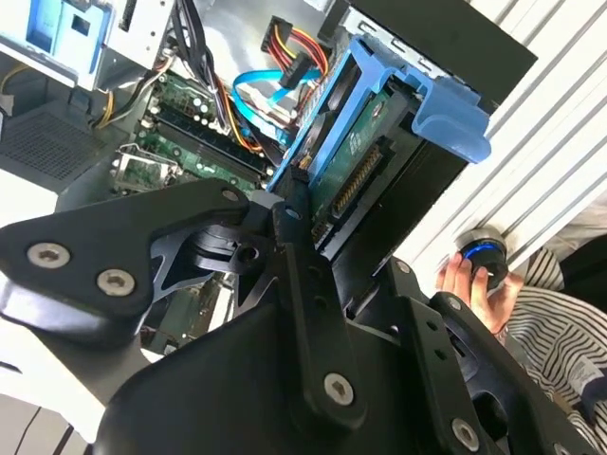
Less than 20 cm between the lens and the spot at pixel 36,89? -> no
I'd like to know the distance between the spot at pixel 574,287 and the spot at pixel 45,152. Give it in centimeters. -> Best guess: 90.6 cm.
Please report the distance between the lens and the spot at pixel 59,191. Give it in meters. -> Maybe 0.326 m.
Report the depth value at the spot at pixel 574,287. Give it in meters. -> 0.748 m, roughly.
